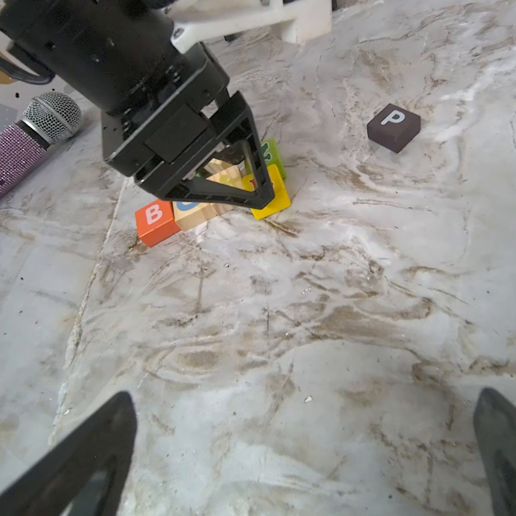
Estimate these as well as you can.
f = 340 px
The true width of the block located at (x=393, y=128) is 1.3 in.
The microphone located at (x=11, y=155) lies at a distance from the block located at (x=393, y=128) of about 15.3 in.
